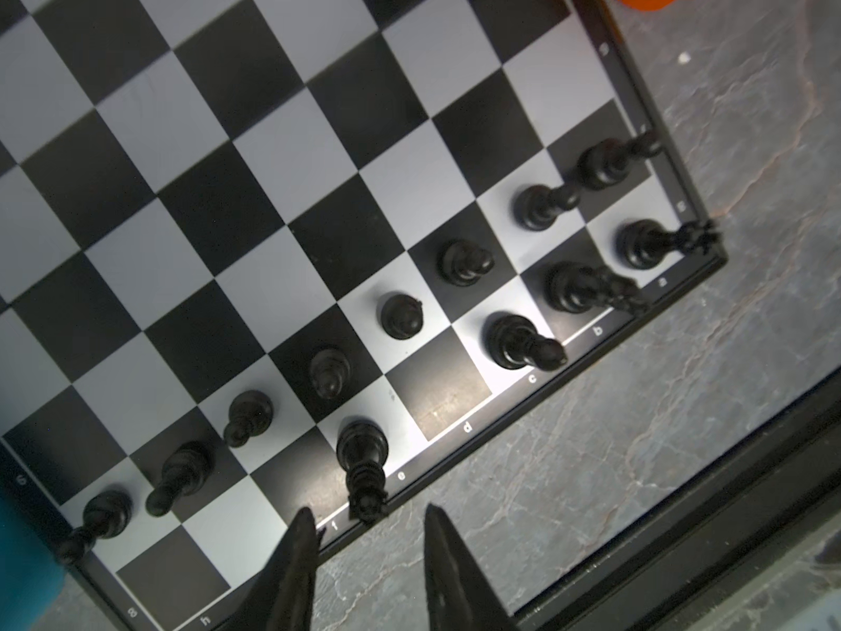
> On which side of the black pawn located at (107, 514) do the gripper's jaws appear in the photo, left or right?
right
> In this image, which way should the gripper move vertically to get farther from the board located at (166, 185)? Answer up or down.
down
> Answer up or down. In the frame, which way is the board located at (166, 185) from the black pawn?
up
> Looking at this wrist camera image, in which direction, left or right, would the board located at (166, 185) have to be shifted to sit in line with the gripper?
right
